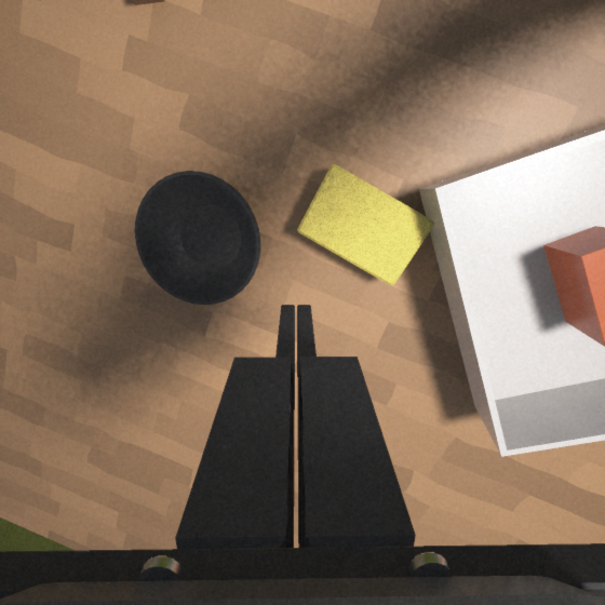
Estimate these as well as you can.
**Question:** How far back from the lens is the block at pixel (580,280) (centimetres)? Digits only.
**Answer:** 24.6

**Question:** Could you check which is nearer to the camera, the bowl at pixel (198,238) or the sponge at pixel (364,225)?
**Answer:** sponge

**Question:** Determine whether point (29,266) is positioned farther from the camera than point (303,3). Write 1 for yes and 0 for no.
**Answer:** 1

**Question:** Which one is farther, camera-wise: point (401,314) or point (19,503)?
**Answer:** point (19,503)

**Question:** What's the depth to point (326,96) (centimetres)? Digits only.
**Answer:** 27.8

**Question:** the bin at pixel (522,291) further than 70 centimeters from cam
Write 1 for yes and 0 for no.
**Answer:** 0

